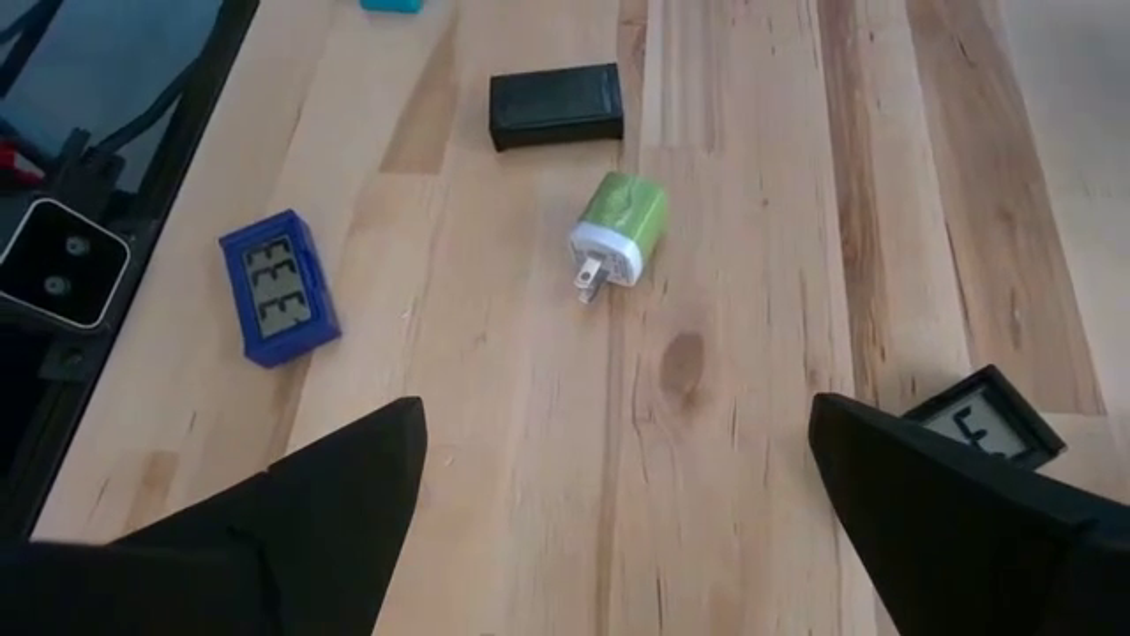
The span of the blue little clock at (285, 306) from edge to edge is 1.5 inches.
